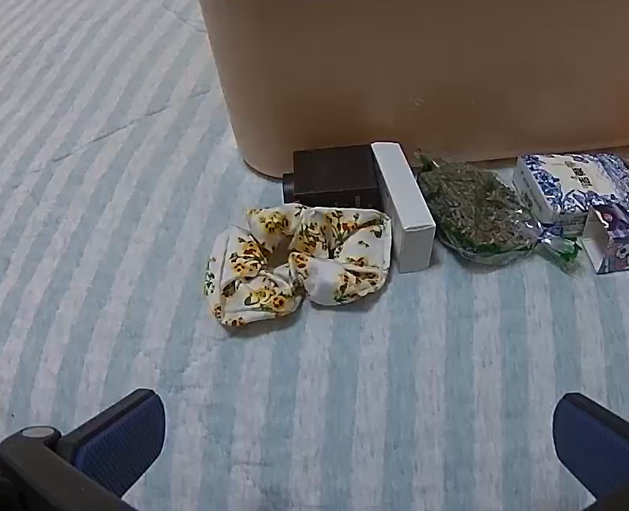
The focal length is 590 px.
1. Less than 4 inches from the camera: is that where the white box @ (405,205) is?
No.
2. For the surface at (325,478) and the tan plastic bin @ (456,70), which is farther from the camera? Tell me briefly.
The tan plastic bin @ (456,70), by depth.
3. Where along the depth axis is the dark box @ (332,177), counting from the camera? Tell me briefly.
The camera is 10.8 inches from the dark box @ (332,177).
4. whats closer to the camera the surface at (144,487) or the surface at (83,135)
Tell me briefly.
I'd say the surface at (144,487).
5. Quick check: how far is the tan plastic bin @ (456,70) from the dark box @ (332,177)? Tell me briefly.
Somewhere around 3.1 inches.
